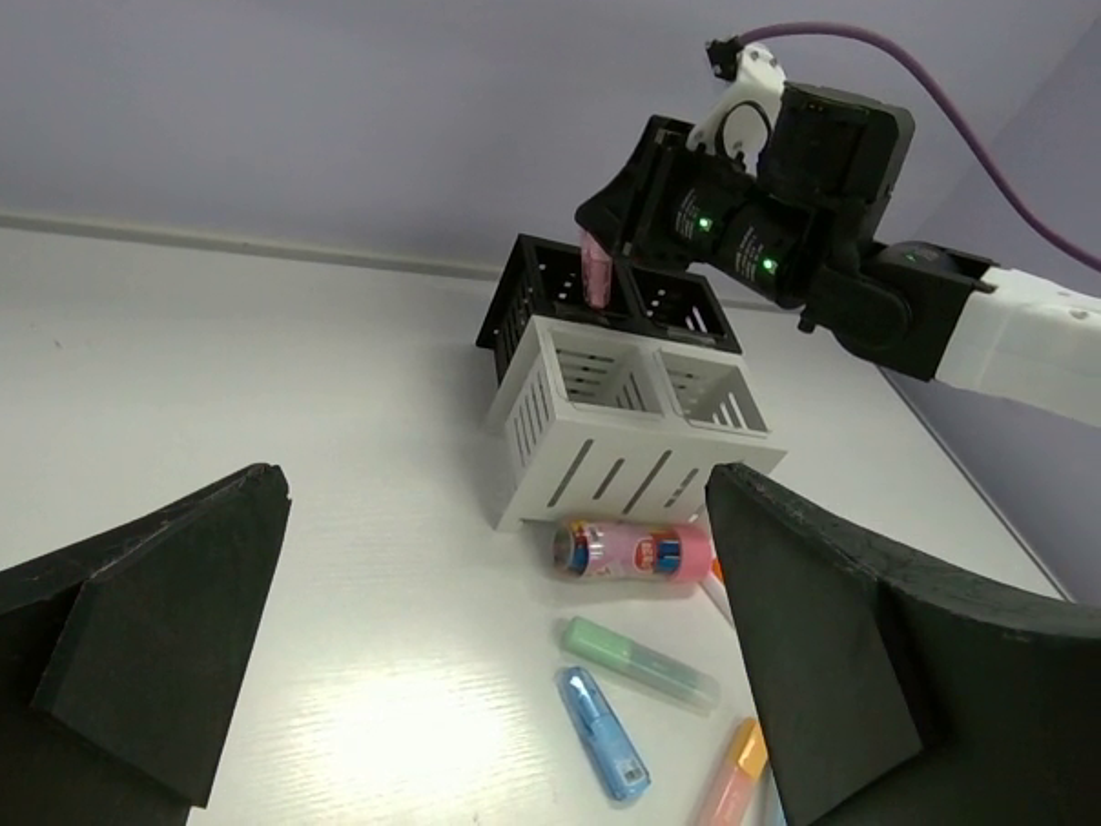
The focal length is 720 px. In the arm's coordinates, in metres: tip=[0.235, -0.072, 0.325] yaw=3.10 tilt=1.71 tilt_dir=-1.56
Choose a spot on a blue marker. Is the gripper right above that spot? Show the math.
Blue marker: at (596, 724)
Spot straight below the gripper: below the image
Gap right in the image ≈ 0.162 m
Gap up in the image ≈ 0.093 m
Image right, in the arm's axes = (cos(yaw), sin(yaw)) = (cos(3.10), sin(3.10)) = (-0.999, 0.042)
Image up, in the arm's axes = (-sin(yaw), cos(yaw)) = (-0.042, -0.999)
Move = gap right × image right + gap up × image up = 0.162 × (-0.999, 0.042) + 0.093 × (-0.042, -0.999) = (-0.166, -0.086) m
Target = tip + move = (0.235, -0.072) + (-0.166, -0.086) = (0.069, -0.158) m
Distance to move = √((-0.166)² + (-0.086)²) = 0.187 m
Lined up (within 0.02 m)? 0.187 ≥ 0.02, so no
